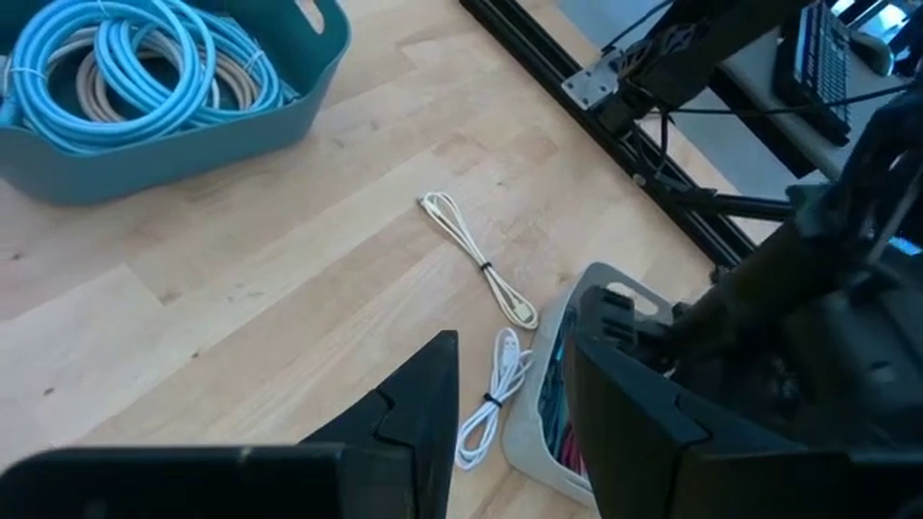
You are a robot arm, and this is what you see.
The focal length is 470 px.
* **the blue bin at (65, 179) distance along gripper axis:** 219 mm
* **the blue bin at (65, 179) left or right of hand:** left
